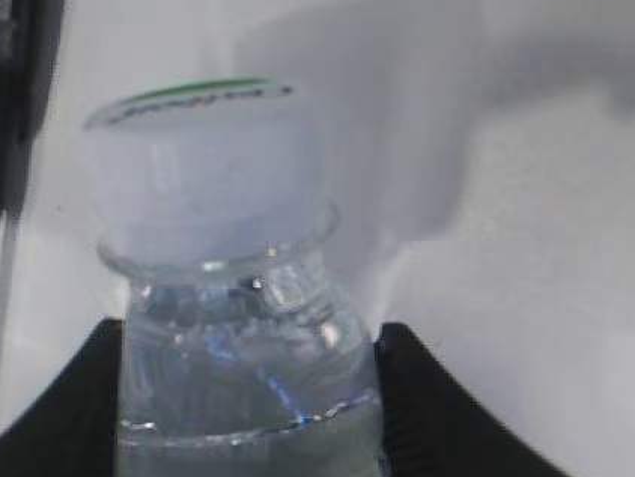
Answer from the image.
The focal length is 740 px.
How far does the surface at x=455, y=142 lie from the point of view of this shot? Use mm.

129 millimeters

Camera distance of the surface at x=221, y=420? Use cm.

9.8 centimeters

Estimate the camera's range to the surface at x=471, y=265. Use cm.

14.0 centimeters

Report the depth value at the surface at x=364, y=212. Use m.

0.134 meters

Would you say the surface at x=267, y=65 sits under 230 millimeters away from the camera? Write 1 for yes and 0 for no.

1

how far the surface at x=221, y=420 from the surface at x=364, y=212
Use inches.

2.0 inches

